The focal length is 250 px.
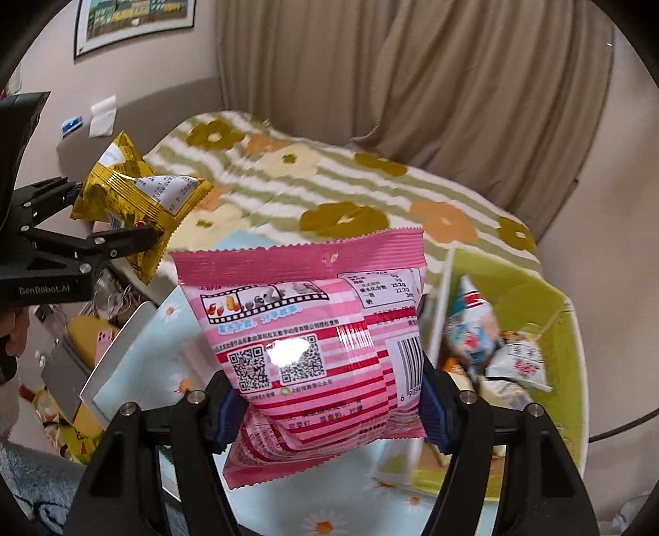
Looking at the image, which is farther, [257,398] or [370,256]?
[370,256]

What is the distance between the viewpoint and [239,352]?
0.262ft

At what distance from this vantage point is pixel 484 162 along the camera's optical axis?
41.71 inches

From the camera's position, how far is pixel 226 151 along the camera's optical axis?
1.016 meters

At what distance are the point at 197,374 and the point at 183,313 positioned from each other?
128 mm

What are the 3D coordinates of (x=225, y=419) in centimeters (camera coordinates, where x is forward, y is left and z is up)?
(6.8, 3.4, -4.5)

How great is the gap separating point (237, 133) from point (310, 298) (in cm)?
140.3

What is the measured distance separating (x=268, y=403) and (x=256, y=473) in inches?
2.45

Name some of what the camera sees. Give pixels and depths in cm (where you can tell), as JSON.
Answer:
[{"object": "laptop", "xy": [67, 379]}, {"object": "pink snack bag", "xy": [313, 342], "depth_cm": 8.2}]

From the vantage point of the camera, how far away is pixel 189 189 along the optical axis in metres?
0.150

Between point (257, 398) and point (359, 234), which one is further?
point (359, 234)

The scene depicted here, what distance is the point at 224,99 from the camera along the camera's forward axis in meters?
1.226

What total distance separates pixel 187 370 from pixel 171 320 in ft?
0.365

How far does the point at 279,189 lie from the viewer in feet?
3.006

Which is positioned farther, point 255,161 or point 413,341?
point 255,161

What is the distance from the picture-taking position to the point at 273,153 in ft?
3.557

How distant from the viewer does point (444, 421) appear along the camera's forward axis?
0.218ft

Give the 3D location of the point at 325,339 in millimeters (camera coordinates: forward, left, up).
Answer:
(82, 2, -19)
